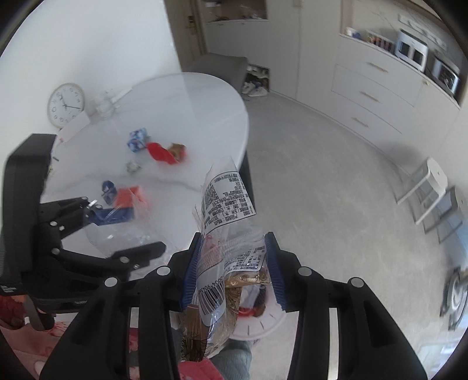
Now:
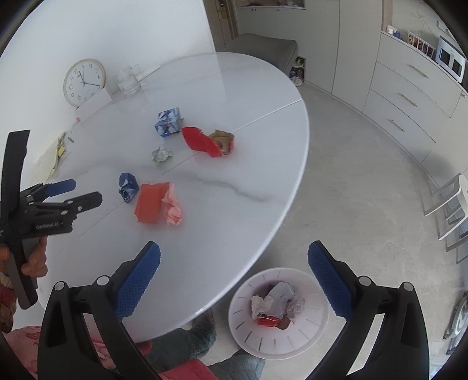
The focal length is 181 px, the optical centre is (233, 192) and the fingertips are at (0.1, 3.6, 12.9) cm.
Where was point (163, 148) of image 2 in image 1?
[134, 161]
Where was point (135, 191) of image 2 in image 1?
[114, 195]
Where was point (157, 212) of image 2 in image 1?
[131, 207]
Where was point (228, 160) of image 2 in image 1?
[181, 166]
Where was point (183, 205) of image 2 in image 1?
[149, 200]
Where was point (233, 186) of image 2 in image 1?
[184, 183]
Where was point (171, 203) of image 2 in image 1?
[141, 200]
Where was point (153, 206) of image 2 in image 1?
[127, 204]
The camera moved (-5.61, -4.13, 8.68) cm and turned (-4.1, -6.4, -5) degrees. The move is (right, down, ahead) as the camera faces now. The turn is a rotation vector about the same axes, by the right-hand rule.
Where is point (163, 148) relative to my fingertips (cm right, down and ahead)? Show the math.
Same point in image 1: (134, 161)
Lens distortion: too large to triangulate
Estimated depth ≈ 32.4 cm
Right of the camera ≈ -13.5 cm
Down from the camera ≈ -8.5 cm
Offset = (right, down, depth) - fingertips = (-13.5, -8.5, 32.4) - (0.1, 3.6, 12.9) = (-13.6, -12.1, 19.5) cm
Would closing now pinch that exact spot? no
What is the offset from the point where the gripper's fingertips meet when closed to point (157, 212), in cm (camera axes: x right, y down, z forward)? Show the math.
Same point in image 1: (131, 207)
Lens distortion: large, but it mostly cancels out here
With the camera's turn undone = (131, 207) rotated by (4.1, 6.4, 5) degrees = (156, 186)
Disparity in y = 186 - 212 = -26 px
Pixels from centre = 186 - 192 = -6 px
Depth = (focal length × move down - pixels from centre × move ahead) / disparity = (181 × (-4.13) - (-6) × 8.68) / (-26) = (-747.53 - (-52.08)) / (-26) = -695.45 / (-26) = 26.7 cm
Right of the camera ≈ -12.0 cm
Down from the camera ≈ 3.2 cm
Offset = (right, down, depth) - fingertips = (-12.0, 3.2, 26.7) - (0.1, 3.6, 12.9) = (-12.1, -0.4, 13.8) cm
Would closing now pinch that exact spot? no
